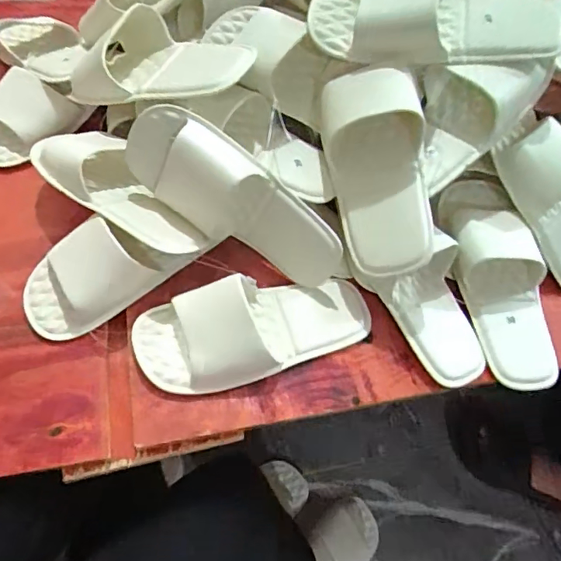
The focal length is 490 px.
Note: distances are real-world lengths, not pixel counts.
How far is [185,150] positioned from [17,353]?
248 mm

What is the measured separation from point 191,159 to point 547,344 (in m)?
0.407

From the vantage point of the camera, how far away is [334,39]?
47.8 centimetres

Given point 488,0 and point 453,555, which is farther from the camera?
point 453,555

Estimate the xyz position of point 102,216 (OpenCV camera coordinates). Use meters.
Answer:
(-0.172, -0.062, 0.469)

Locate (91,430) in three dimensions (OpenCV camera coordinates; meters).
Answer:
(-0.168, 0.133, 0.440)

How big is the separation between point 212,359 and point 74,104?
36.6cm

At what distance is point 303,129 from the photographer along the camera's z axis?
1.764ft

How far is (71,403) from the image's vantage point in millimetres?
447

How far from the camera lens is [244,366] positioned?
0.455 metres

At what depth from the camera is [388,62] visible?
467 millimetres

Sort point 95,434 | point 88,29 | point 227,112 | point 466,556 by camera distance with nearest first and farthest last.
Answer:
1. point 95,434
2. point 227,112
3. point 88,29
4. point 466,556

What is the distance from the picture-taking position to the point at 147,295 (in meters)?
0.497

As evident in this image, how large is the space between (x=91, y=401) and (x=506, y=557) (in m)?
0.775

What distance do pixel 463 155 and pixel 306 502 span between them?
25.61 inches

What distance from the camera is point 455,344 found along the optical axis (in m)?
0.497

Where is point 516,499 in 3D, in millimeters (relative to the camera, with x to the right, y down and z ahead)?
(419, 388, 886)

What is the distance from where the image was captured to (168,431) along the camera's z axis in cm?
44.3

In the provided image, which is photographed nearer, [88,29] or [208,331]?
[208,331]

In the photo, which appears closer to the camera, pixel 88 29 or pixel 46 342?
pixel 46 342

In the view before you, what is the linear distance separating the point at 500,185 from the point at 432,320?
188 millimetres

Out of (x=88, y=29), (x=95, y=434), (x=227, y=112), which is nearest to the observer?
(x=95, y=434)

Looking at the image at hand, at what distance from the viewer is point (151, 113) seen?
0.452 metres
